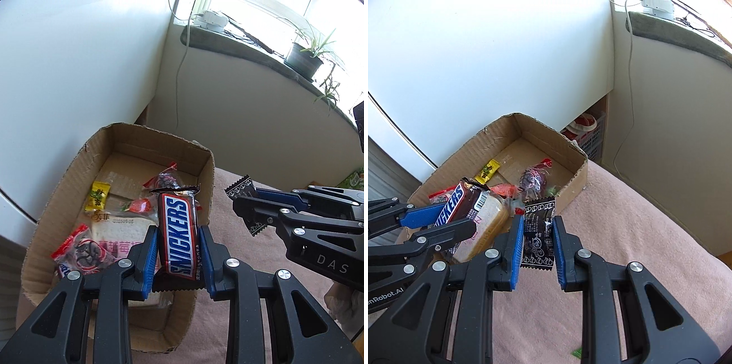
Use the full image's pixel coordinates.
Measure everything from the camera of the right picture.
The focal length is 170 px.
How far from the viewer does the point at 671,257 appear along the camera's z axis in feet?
0.571

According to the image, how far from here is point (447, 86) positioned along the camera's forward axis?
20.6cm

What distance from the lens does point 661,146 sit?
21.47 inches

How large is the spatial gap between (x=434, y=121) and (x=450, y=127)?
3.4 cm

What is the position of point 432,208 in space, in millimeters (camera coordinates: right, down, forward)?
(-106, 25, 129)

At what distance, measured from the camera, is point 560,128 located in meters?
0.492

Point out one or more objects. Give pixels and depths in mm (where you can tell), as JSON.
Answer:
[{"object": "green sweet", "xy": [578, 352]}, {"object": "pink cloth", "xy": [632, 238], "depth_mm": 200}, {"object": "small black sachet", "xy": [538, 235], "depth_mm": 112}]

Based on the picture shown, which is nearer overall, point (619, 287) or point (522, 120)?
point (619, 287)

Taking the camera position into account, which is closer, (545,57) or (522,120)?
(522,120)

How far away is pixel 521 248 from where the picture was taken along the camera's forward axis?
106 mm

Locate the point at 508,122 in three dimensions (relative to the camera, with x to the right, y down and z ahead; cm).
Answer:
(-7.2, -10.4, 28.1)

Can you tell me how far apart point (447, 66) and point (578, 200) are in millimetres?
287

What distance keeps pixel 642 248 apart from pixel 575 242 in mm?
157

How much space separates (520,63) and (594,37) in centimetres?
26.0

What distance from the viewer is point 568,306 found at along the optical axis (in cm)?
17.3

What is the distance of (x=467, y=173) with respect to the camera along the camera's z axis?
0.913 ft

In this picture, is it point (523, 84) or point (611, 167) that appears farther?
point (611, 167)

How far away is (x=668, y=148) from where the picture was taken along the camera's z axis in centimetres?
52.3
